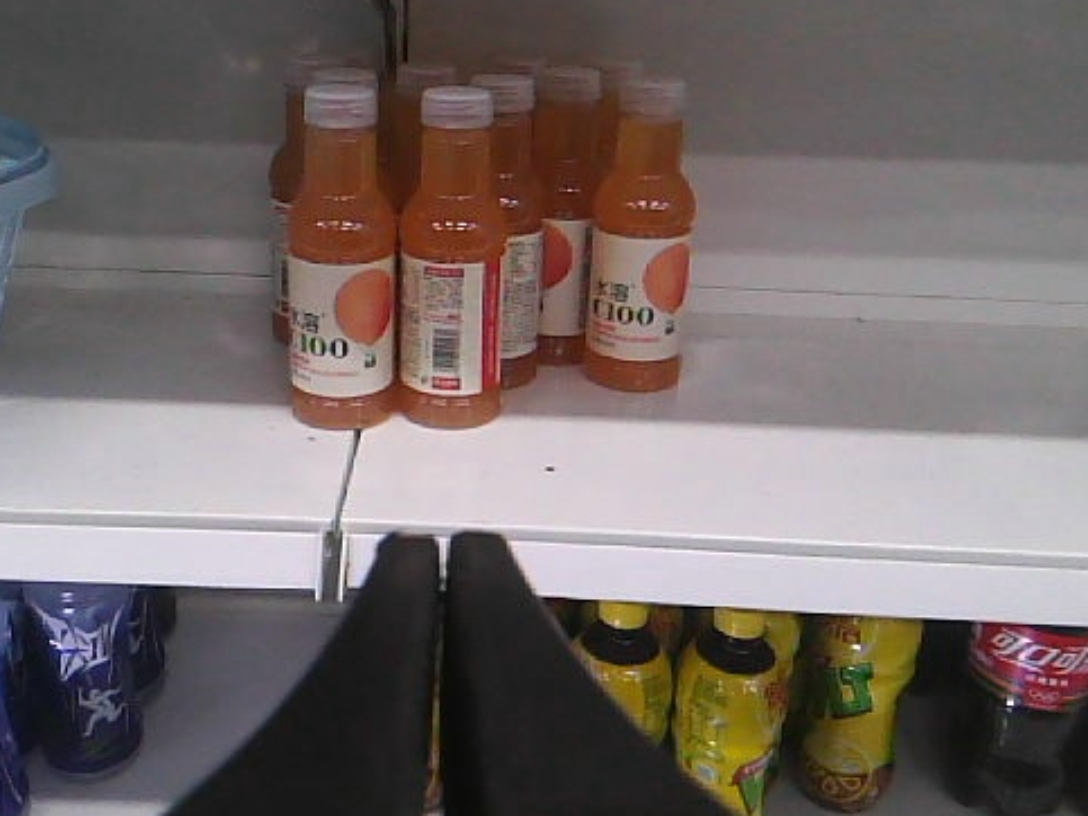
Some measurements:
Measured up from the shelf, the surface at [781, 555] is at 0 mm.
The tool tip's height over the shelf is 229 mm.
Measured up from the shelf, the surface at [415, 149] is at 158 mm.
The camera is 303 mm above the shelf.
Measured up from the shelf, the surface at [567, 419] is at 0 mm.
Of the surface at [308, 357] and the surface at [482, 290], the surface at [482, 290] is higher.
